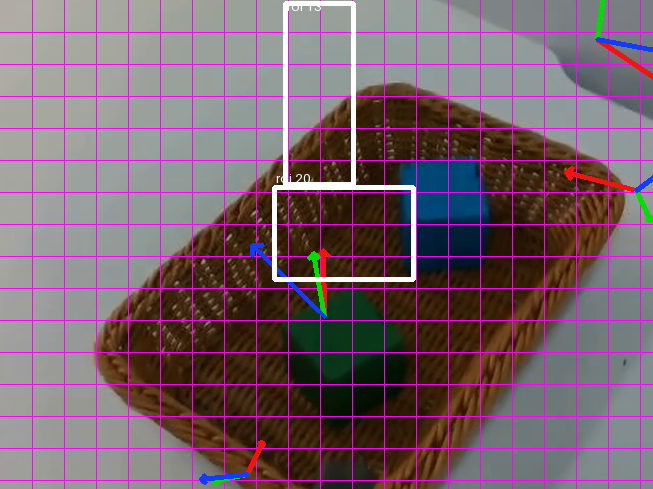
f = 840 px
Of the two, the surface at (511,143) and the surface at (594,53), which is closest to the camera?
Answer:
surface at (511,143)
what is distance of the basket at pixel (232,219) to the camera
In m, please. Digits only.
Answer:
0.505
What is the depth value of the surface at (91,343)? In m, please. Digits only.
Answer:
0.526
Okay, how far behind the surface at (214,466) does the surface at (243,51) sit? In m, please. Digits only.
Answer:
0.269
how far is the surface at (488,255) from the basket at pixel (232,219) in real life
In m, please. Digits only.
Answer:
0.169
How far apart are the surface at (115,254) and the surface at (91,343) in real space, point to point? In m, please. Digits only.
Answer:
0.076
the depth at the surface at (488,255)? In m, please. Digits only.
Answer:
0.549
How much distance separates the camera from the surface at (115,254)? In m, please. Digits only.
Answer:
0.578
